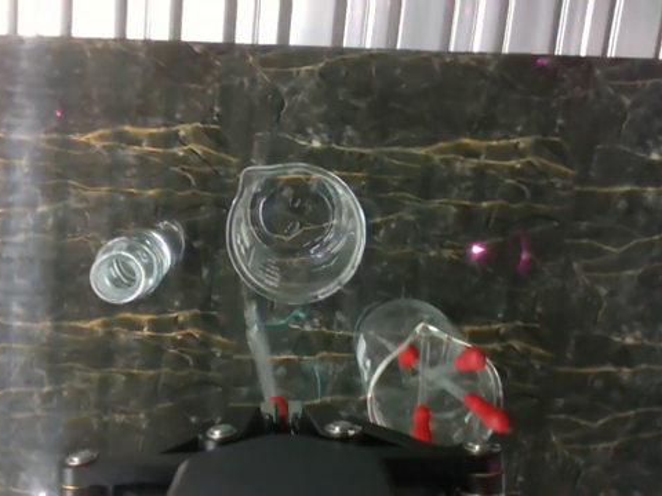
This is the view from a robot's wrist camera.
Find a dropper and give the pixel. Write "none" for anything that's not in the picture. <259, 350>
